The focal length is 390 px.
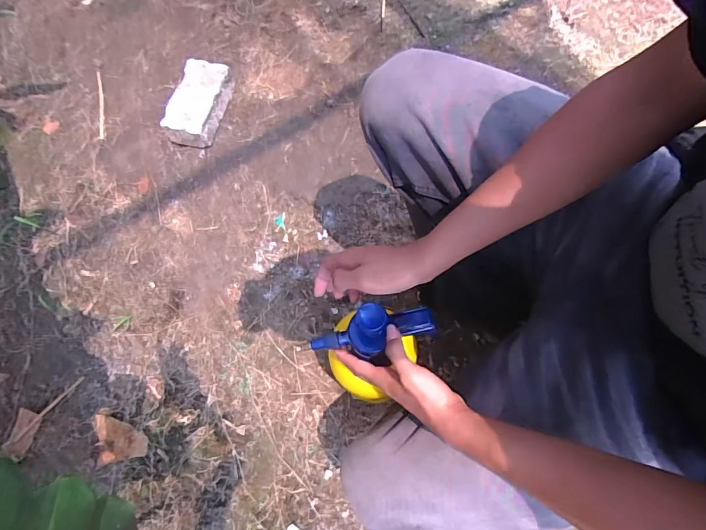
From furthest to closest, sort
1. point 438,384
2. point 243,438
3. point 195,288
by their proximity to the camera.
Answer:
point 195,288 → point 243,438 → point 438,384

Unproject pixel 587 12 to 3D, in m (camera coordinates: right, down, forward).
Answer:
(0.591, -0.638, 0.996)

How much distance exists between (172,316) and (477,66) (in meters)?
0.696

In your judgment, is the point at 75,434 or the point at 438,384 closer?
the point at 438,384

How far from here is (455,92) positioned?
39.6 cm

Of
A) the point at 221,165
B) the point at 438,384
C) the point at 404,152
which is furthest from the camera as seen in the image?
the point at 221,165

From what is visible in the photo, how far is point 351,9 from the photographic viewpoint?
1089 mm

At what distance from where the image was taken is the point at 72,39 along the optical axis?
112.8 cm

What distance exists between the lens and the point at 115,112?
1.006 m

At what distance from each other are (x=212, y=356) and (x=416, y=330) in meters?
0.459

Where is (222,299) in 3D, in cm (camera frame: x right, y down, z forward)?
(-26.5, 7.0, 80.1)

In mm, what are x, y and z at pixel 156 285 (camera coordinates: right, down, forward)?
(-407, 43, 818)

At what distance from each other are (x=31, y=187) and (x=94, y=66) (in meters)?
0.393

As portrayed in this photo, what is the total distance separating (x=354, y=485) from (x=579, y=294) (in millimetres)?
321

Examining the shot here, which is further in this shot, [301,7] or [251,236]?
[301,7]

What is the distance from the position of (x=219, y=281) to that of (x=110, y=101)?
61.6 centimetres

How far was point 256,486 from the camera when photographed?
665 mm

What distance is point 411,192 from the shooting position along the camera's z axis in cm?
46.3

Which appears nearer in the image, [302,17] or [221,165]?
[221,165]

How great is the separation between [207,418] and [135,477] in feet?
0.486

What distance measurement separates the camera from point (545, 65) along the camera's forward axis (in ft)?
3.021

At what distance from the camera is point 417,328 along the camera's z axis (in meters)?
0.465

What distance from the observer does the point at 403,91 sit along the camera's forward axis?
39.7 centimetres
